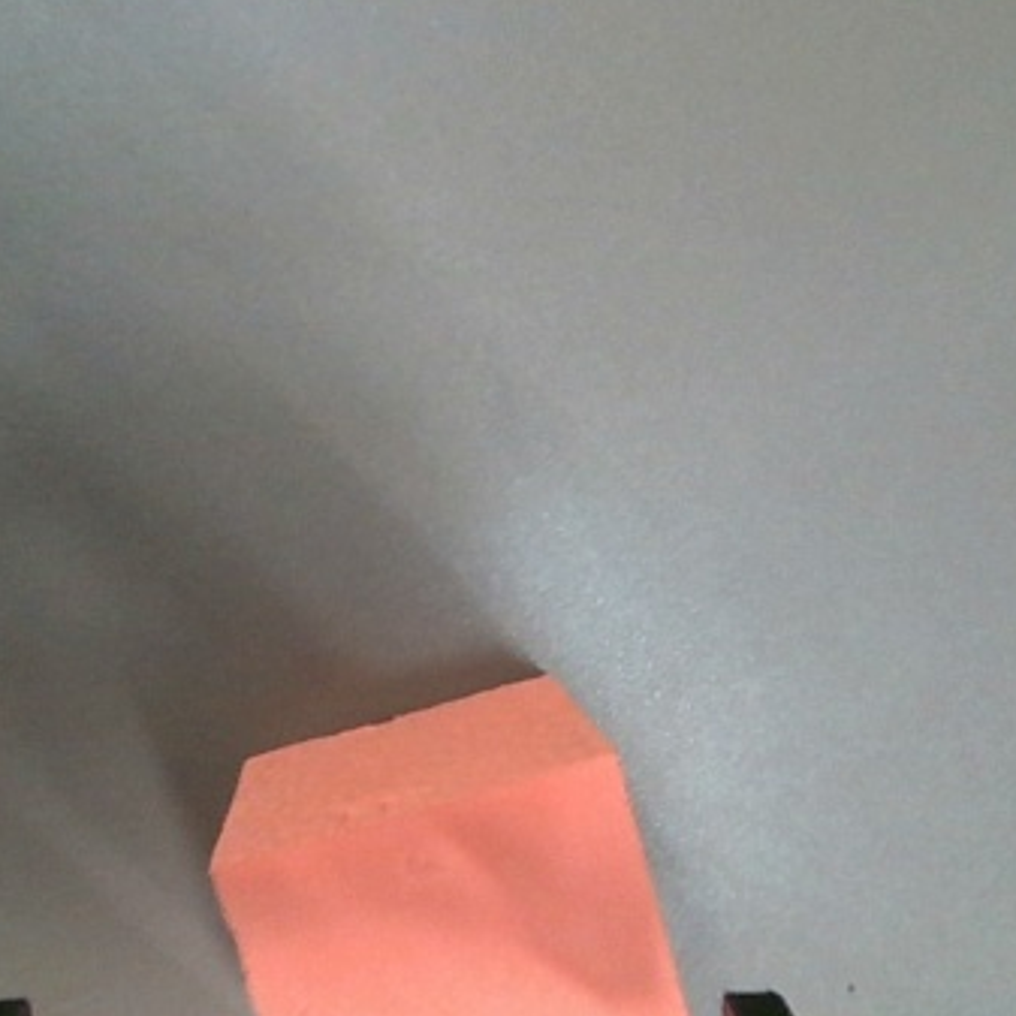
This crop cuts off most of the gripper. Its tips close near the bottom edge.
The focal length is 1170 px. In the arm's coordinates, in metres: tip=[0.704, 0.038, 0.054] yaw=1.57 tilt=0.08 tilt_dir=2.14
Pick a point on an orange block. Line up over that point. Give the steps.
Orange block: pixel (435, 887)
Going straight down, the gripper lands at: (382, 1014)
Gap right in the picture ≈ 0.008 m
Gap up in the picture ≈ 0.019 m
Picture right, in the arm's axes = (cos(yaw), sin(yaw)) = (cos(1.57), sin(1.57)) = (0.001, 1.000)
Picture up, in the arm's axes = (-sin(yaw), cos(yaw)) = (-1.000, 0.001)
Move = gap right × picture right + gap up × picture up = 0.008 × (0.001, 1.000) + 0.019 × (-1.000, 0.001) = (-0.019, 0.008) m
Goal = tip + move = (0.704, 0.038) + (-0.019, 0.008) = (0.685, 0.046) m
Length of the move = √((-0.019)² + 0.008²) = 0.021 m
Lined up before the move (within 0.02 m)? 0.021 ≥ 0.02, so no
